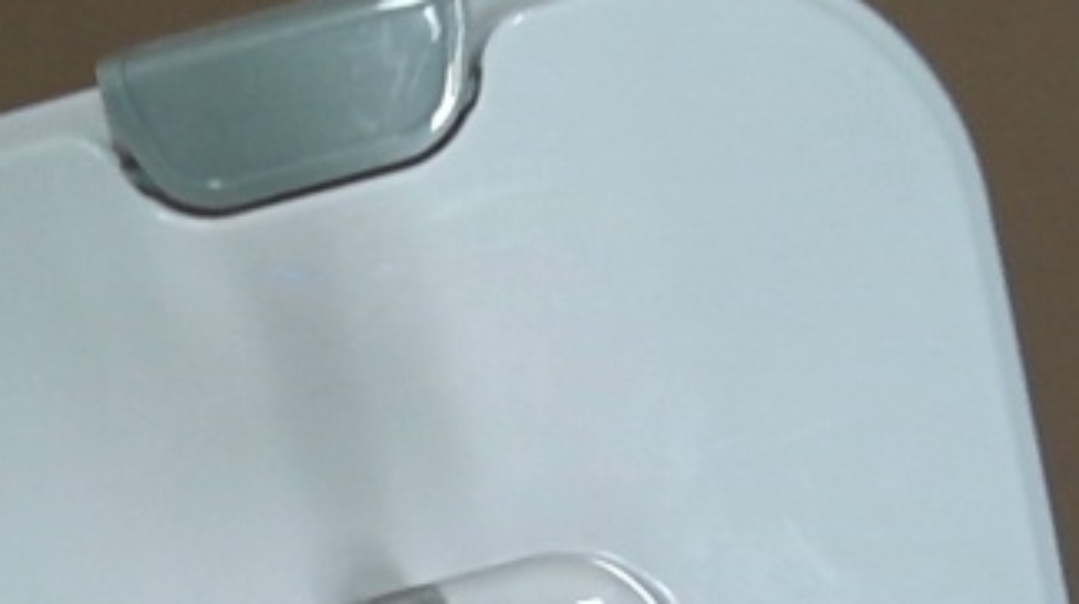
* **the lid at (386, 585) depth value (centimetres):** 23.7
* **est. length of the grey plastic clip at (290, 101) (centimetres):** 6.1
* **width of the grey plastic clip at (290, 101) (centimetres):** 2.9
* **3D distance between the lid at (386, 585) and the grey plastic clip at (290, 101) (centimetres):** 8.7
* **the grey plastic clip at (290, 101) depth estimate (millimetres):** 218
